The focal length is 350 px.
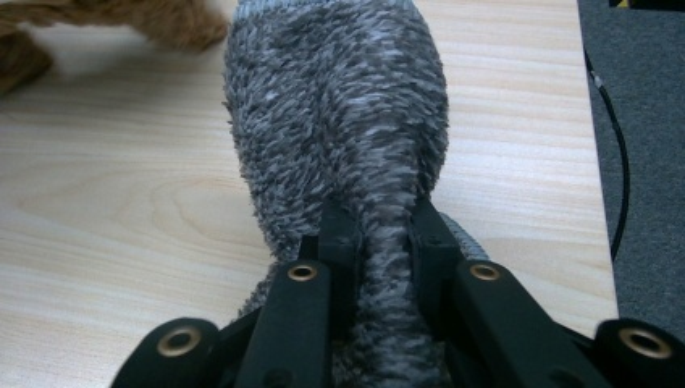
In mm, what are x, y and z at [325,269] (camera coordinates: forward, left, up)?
(72, 3, -15)

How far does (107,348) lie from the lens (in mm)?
159

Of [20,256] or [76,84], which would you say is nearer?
[20,256]

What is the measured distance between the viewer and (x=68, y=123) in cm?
21.1

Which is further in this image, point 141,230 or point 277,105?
point 141,230

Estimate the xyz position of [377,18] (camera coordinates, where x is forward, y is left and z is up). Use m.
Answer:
(0.089, -0.009, 0.045)

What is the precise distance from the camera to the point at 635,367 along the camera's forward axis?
51 millimetres

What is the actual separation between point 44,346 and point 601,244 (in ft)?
0.859

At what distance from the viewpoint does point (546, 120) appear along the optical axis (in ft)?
0.618

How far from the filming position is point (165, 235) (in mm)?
179

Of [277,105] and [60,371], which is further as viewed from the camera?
[60,371]

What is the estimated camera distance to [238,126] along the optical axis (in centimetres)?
10.6

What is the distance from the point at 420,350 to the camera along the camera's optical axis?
0.075m

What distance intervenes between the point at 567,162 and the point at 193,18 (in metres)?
0.224

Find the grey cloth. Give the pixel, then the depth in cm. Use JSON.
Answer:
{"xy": [340, 138], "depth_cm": 8.8}

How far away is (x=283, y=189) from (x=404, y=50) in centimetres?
4.9

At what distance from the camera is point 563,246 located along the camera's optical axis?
6.37 inches

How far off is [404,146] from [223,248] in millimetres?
121
